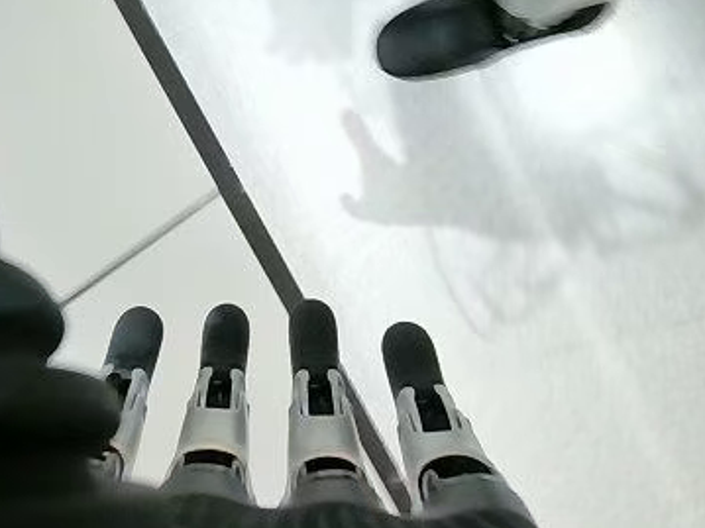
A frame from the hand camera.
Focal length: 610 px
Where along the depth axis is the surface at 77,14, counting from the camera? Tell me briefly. Depth: 17.3 inches.
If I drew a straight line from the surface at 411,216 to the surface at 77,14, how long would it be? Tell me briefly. roughly 13.3 inches
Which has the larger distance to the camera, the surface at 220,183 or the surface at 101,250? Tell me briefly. The surface at 220,183 lies farther out.
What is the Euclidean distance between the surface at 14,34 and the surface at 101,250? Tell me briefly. About 6.0 inches, straight-line.
